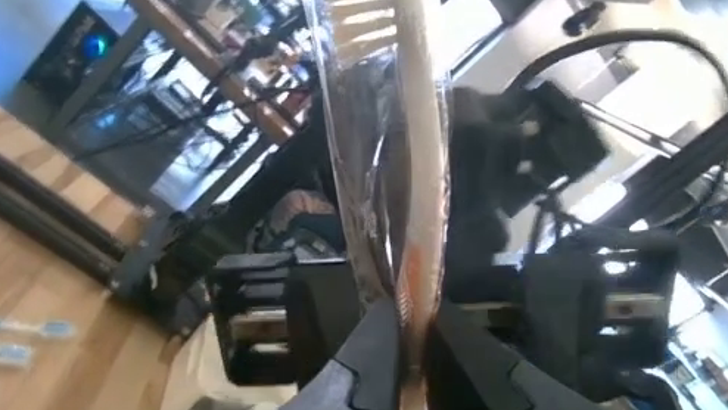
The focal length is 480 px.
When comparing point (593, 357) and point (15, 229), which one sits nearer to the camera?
point (593, 357)

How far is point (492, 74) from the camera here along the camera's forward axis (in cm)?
476.2

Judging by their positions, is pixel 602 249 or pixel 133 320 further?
pixel 133 320

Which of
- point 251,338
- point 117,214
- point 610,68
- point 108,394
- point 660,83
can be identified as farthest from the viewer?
point 610,68

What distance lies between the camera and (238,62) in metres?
1.825

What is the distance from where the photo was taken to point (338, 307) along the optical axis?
0.172 metres

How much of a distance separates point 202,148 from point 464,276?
2.870 metres

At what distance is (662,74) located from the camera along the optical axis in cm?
405.7

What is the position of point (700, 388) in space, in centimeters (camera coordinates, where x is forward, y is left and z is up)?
(424.7, -312.9, -170.3)

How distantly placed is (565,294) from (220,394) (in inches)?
17.59

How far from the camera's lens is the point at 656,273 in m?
0.183

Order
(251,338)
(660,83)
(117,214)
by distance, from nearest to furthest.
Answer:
(251,338), (117,214), (660,83)

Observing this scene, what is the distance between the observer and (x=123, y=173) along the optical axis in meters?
2.178

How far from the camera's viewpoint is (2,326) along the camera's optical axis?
0.468m

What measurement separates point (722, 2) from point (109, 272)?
3.174m

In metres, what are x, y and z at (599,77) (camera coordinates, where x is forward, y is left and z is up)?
(4.474, -2.207, 1.194)

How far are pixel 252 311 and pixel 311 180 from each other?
1.282 feet

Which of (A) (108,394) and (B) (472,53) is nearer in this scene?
(A) (108,394)

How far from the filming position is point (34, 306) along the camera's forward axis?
51.2 centimetres

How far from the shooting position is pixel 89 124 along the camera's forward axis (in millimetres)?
2181

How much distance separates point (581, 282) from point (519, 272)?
22 mm

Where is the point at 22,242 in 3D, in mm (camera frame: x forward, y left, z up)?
(559, 399, -44)

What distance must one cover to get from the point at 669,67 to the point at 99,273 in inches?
179.75
